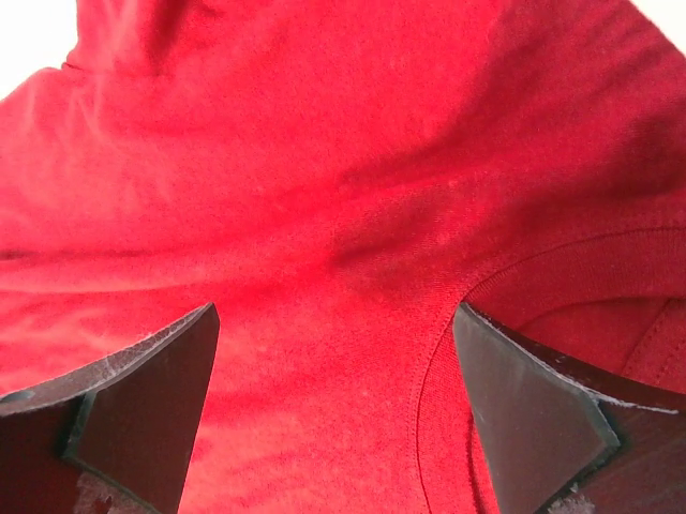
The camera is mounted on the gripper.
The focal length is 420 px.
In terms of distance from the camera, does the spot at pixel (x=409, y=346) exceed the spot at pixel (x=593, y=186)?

Yes

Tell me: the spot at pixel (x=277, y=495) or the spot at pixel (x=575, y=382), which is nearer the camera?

The spot at pixel (x=575, y=382)

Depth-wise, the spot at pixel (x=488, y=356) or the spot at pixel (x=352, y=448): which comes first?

The spot at pixel (x=488, y=356)

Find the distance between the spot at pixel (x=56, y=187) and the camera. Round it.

24 centimeters

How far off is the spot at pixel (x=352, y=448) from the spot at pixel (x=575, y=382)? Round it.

13 centimeters

